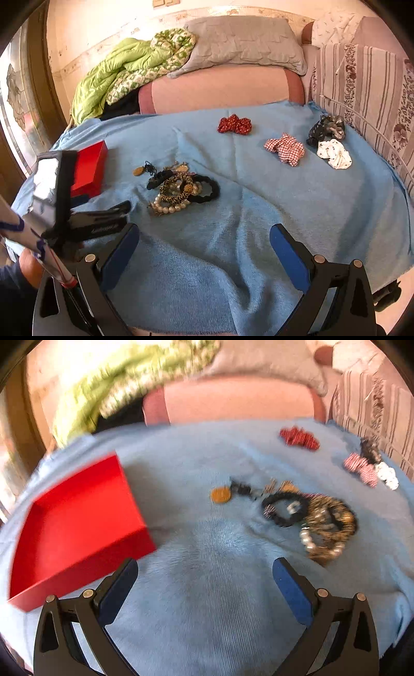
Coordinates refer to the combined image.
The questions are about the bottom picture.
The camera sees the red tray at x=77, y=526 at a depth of 0.173 m.
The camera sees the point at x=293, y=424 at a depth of 0.442 m.
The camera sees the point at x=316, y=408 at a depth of 0.469 m.
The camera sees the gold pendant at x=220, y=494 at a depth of 0.196 m.
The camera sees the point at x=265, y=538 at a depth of 0.143 m.
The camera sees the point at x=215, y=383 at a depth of 0.442 m.
